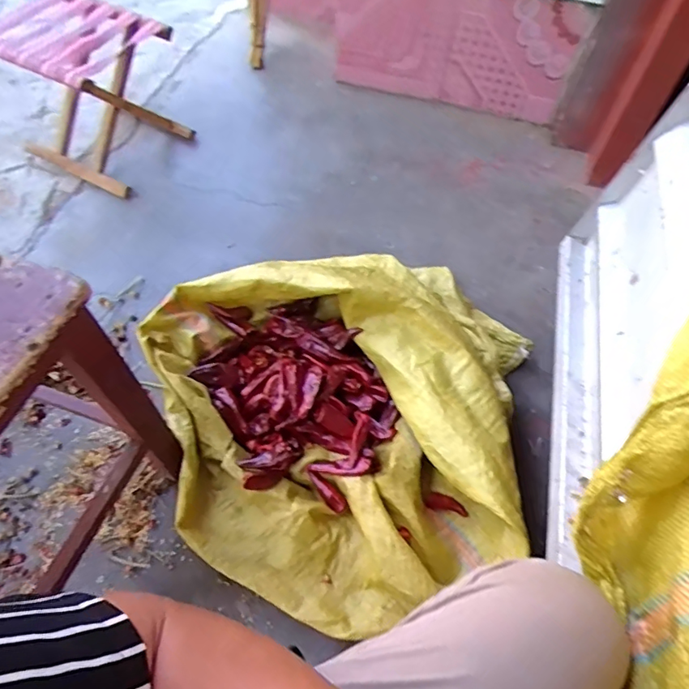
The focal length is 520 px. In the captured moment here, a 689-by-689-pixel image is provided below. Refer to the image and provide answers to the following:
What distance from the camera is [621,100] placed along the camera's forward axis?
1238 mm

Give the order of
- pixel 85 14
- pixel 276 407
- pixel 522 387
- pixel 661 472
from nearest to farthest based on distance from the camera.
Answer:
pixel 661 472, pixel 276 407, pixel 522 387, pixel 85 14

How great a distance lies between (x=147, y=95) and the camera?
2230 mm

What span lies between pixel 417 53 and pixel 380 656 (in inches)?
61.03

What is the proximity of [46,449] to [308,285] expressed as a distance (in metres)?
0.577

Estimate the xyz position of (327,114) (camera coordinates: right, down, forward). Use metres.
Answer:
(-0.054, -0.745, 1.684)

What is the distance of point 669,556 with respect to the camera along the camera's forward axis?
406 mm

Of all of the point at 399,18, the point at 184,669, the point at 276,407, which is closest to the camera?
the point at 184,669

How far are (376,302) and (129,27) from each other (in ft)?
5.229

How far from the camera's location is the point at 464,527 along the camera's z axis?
789 millimetres

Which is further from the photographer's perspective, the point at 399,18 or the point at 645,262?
the point at 399,18

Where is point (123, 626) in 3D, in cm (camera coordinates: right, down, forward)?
(-11.9, 15.3, 28.1)

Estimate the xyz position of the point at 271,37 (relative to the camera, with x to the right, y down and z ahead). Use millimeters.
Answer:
(-263, -1102, 1864)

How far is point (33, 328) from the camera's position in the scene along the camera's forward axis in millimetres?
480

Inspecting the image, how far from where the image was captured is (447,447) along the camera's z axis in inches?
29.50

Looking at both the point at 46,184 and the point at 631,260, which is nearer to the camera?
the point at 631,260

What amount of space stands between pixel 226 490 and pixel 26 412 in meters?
0.430

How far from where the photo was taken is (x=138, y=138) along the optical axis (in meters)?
2.148

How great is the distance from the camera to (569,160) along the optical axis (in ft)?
4.614

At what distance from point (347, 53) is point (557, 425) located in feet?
4.676

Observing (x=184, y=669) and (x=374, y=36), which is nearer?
(x=184, y=669)

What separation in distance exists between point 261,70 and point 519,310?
55.75 inches

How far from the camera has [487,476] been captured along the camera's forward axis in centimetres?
70.8
